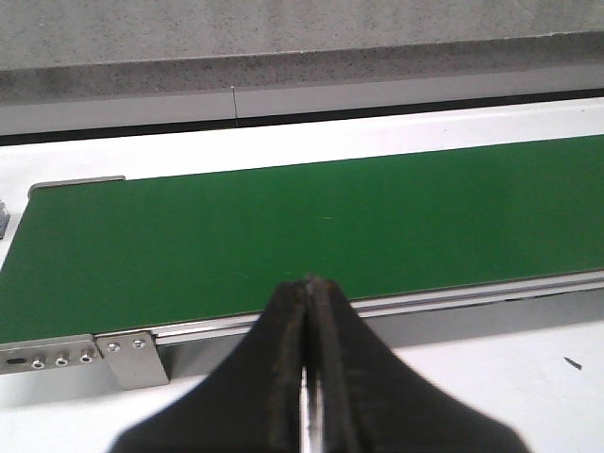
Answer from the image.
**Question:** What distance separates pixel (243, 424) from the camera in meters? Tell me briefly.
**Answer:** Depth: 0.061 m.

**Question:** For pixel (348, 121) and pixel (521, 145), how much farther from the camera is the first in meters? Tell me briefly.
**Answer:** Around 0.154 m, I think.

**Question:** How much distance lies between pixel (163, 32) and pixel (63, 343), point to point in meters? Tell me briefly.
**Answer:** Somewhere around 0.388 m.

